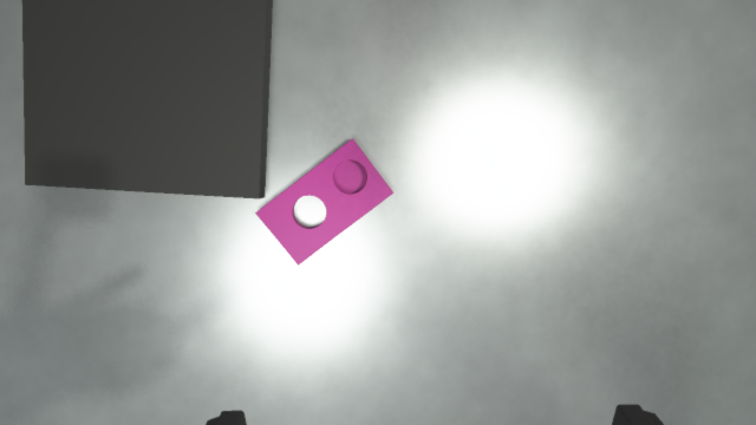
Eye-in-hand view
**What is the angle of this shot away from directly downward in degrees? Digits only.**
7

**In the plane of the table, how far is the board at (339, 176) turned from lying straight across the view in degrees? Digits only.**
37

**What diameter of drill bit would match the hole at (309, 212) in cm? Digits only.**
2.9

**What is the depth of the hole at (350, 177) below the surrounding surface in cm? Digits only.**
0.9

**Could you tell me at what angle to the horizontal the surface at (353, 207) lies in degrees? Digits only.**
0

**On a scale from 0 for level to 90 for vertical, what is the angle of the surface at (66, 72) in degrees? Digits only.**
0

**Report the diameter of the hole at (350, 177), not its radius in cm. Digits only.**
2.9

